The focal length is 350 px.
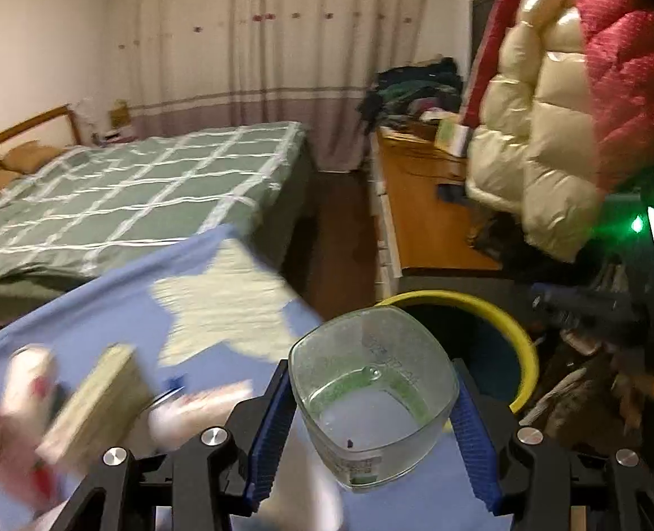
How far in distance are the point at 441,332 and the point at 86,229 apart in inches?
46.59

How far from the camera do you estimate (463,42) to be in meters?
2.013

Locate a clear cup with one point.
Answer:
(373, 399)

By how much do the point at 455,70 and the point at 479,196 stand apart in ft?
6.989

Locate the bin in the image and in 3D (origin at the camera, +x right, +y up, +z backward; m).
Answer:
(517,334), at (0.254, -0.091, -0.410)

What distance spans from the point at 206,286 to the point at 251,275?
6.2cm

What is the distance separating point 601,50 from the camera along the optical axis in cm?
25.0

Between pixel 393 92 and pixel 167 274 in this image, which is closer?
pixel 167 274

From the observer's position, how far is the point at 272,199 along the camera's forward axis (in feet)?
4.181

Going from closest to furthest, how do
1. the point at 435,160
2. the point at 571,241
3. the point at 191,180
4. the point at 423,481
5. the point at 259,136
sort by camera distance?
the point at 423,481
the point at 571,241
the point at 191,180
the point at 435,160
the point at 259,136

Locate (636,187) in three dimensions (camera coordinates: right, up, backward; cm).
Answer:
(37.1, 10.4, -29.0)

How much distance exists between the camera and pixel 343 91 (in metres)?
2.691

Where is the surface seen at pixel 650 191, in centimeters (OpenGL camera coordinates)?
(37.8, 9.7, -27.1)

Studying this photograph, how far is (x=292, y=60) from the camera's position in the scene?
2582 millimetres

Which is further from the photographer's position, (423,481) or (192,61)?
(192,61)

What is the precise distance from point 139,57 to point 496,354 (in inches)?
141.92

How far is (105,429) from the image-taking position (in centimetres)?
20.2

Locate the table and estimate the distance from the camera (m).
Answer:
[212, 275], 0.450 m

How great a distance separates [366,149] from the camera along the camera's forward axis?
9.504 ft

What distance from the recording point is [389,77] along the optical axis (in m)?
2.333
